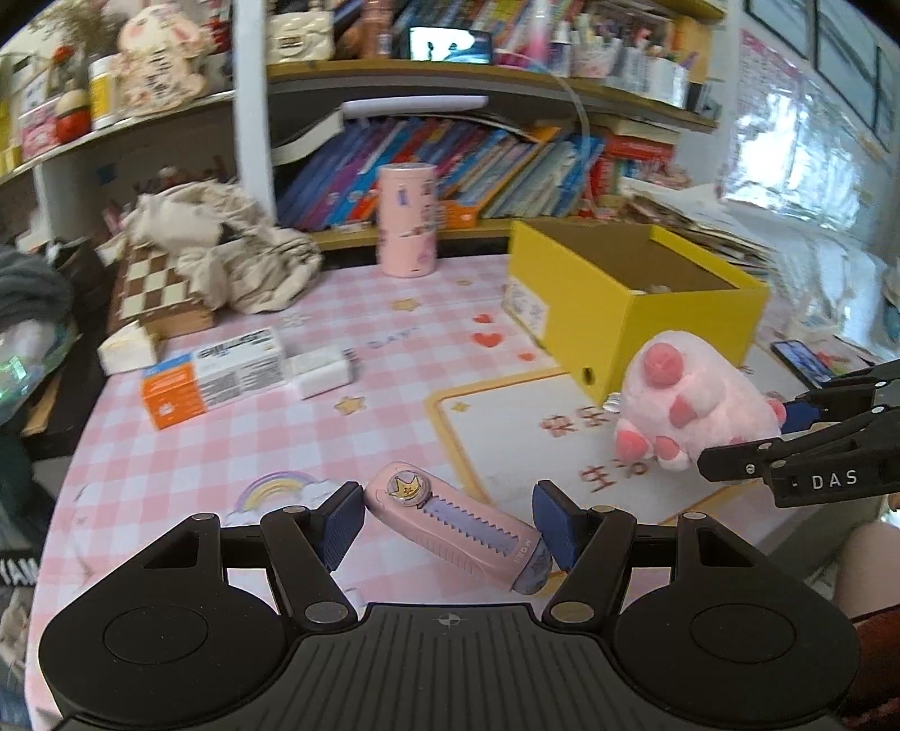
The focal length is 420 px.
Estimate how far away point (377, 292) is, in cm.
55.8
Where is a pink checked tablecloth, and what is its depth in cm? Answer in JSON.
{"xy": [237, 450], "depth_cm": 31.6}
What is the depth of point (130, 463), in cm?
29.0
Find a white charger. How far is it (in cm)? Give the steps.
Position in the image: (322, 371)
Edge pixels: (288, 380), (350, 361)
Size in the image = √((350 − 288)² + (380 − 361)²) = 65 px
Physical size ≈ 6.0 cm
Depth = focal length × physical size ÷ size in the image = 420 × 6.0 ÷ 65 = 38.8 cm
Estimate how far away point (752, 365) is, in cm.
46.3
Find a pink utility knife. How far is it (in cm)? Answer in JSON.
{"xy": [459, 532], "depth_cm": 13.4}
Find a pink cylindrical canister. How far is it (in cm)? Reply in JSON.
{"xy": [406, 221], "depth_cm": 54.7}
